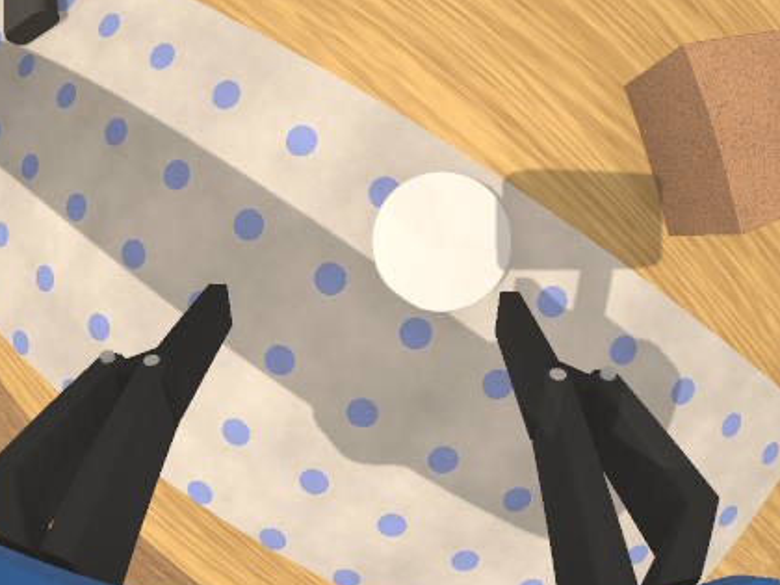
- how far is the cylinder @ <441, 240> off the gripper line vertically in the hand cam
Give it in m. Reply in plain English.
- Nudge it 0.013 metres up.
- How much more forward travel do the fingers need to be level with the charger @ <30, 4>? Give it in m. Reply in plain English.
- It's 0.087 metres.
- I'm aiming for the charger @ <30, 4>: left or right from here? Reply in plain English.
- left
